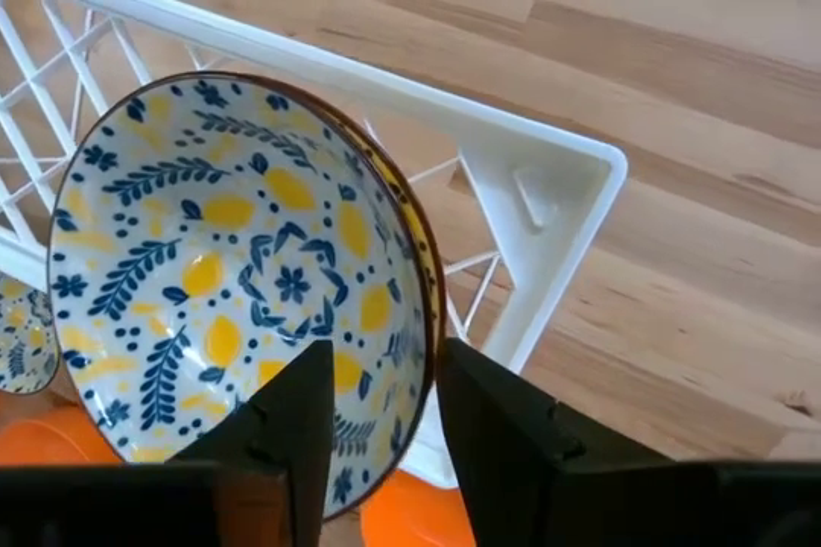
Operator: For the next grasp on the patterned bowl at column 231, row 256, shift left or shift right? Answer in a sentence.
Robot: With the gripper as reference, the patterned bowl at column 231, row 256 sits to the left.
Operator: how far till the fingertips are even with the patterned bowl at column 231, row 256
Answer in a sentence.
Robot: Ignoring sideways offset, the patterned bowl at column 231, row 256 is ahead of the fingertips along the gripper's axis by 0.069 meters.
